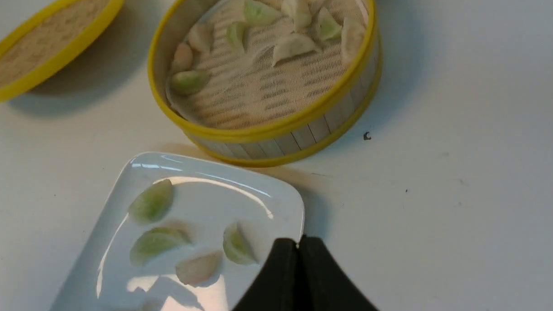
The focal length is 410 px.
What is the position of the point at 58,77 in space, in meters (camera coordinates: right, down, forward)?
(-0.352, -0.127, 0.679)

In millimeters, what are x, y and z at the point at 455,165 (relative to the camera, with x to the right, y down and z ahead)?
(172, 9, 394)

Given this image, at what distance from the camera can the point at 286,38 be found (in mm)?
460

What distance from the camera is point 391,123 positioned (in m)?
0.437

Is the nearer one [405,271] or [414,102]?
[405,271]

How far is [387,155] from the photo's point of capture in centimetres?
42.2

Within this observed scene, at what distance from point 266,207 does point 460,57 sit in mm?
262

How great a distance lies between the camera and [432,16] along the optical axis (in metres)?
0.479

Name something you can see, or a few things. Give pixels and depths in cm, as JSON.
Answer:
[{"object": "basket", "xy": [302, 136], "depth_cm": 41.8}]

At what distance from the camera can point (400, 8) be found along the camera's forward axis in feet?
1.641

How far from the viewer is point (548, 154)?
1.212 ft

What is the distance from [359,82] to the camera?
0.409 metres

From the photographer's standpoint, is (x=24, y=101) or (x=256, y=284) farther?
(x=24, y=101)

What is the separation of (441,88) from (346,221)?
0.174 m

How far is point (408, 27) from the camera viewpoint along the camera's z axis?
1.586 feet

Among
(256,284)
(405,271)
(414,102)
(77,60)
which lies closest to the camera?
(256,284)

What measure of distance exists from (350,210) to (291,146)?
0.089m

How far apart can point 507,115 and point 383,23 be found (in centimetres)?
18.3
